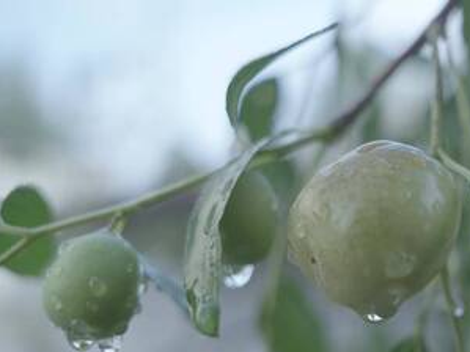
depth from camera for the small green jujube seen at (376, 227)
22.7 cm

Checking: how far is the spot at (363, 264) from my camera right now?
22.8 cm

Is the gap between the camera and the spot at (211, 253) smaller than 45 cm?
Yes

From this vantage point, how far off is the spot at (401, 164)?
23.3 cm

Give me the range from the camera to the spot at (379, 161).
23.4 cm

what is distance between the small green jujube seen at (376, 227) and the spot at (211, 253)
3.1 cm

